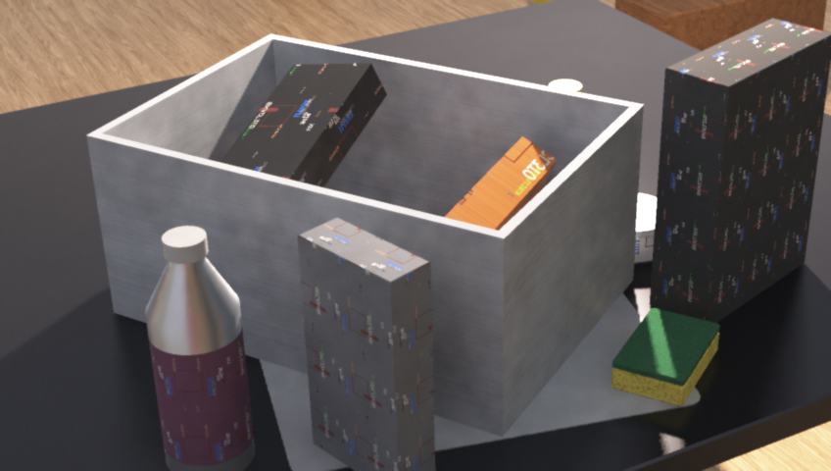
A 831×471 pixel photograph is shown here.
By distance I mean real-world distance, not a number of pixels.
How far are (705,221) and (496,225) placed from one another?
0.575 ft

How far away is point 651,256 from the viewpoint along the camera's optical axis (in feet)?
4.055

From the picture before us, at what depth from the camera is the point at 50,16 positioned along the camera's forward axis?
398.3 cm

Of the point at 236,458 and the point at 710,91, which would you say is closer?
the point at 236,458

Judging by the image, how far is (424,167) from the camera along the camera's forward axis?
127.1 cm

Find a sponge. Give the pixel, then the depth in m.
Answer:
(665,356), 1.065 m

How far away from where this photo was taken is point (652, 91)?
1597 mm

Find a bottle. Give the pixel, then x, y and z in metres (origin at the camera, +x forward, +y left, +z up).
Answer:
(199, 360), at (0.935, 0.148, -0.086)

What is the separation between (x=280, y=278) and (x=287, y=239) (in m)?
0.038

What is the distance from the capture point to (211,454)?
97.4cm

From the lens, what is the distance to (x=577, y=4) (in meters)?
1.871

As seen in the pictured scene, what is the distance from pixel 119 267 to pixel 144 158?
121mm

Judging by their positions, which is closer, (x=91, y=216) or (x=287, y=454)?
(x=287, y=454)

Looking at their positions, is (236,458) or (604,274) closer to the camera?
(236,458)

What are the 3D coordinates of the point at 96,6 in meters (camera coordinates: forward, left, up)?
(4.050, 0.949, 0.681)

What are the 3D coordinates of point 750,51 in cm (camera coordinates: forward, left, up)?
(110.3, -27.1, 14.9)

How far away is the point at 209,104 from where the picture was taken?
1.232m

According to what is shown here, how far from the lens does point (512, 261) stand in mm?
962

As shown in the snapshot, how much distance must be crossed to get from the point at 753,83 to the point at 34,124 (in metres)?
0.857
